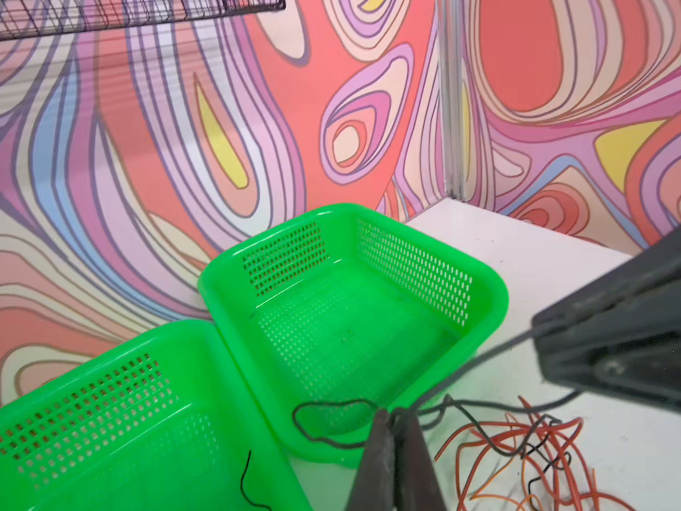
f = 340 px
Q1. Given the spot at pixel (312, 2) and the spot at pixel (672, 361), return the one farther from the camera.
A1. The spot at pixel (312, 2).

Q2. How much is the distance from the spot at pixel (3, 484) to the spot at pixel (109, 181)?
A2. Approx. 29.6 cm.

Q3. How far is the spot at pixel (567, 156) from where the picture was taken?
A3. Approx. 53.6 cm.

Q4. Would the spot at pixel (109, 181) be more than 20 cm from the camera in this shot? (yes/no)
A4. Yes.

Q5. camera to the spot at pixel (3, 484) distance pls
A5. Approx. 38.1 cm.

